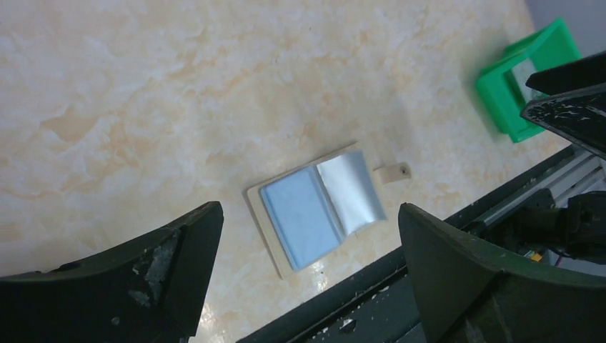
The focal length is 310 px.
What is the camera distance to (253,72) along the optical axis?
344 mm

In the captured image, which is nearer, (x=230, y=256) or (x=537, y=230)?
(x=230, y=256)

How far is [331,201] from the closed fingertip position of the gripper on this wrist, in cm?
20.9

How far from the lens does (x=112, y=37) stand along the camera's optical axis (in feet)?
0.948

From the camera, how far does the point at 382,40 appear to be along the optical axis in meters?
0.431

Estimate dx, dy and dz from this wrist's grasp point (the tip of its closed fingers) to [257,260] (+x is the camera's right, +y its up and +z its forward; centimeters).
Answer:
(-5.2, -7.3, 17.0)

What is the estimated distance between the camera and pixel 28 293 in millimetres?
48

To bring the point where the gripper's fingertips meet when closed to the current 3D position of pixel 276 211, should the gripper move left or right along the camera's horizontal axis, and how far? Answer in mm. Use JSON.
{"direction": "left", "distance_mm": 33}

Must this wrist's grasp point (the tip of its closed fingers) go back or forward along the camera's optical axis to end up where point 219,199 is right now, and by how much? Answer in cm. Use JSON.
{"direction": "forward", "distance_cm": 16.2}

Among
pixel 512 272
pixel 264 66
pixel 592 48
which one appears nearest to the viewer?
pixel 512 272

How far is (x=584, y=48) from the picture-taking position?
0.588 m

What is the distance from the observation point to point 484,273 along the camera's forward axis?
0.248 ft

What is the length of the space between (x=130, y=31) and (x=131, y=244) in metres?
0.284

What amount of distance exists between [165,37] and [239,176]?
158mm

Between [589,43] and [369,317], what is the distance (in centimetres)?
65.8

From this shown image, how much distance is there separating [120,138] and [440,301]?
29.0 centimetres

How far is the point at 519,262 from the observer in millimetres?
79

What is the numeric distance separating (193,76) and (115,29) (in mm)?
80

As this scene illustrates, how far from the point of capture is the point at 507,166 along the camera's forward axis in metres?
0.512

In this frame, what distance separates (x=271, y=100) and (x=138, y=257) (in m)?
0.287

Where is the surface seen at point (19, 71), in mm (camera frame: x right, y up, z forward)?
(-241, 84, 256)

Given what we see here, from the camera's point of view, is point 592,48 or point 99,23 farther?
point 592,48

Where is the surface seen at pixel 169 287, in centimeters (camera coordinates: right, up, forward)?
(-4.3, -3.6, 9.4)

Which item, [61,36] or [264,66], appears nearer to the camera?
[61,36]

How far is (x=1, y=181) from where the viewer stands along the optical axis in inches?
9.54

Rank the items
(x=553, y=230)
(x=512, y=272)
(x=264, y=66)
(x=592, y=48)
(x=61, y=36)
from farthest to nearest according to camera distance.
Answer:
(x=592, y=48) > (x=553, y=230) > (x=264, y=66) > (x=61, y=36) > (x=512, y=272)

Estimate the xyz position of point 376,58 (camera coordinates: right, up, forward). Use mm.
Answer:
(95, 155, 423)
